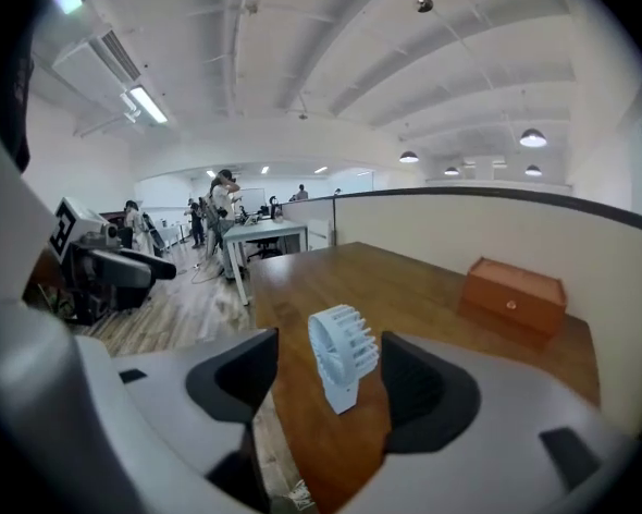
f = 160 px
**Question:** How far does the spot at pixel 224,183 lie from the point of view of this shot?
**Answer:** 1838 millimetres

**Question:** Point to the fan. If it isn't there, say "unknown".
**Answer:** 344,353

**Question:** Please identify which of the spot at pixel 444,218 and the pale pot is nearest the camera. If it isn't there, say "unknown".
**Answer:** unknown

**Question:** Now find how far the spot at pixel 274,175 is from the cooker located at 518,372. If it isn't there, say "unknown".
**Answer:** unknown

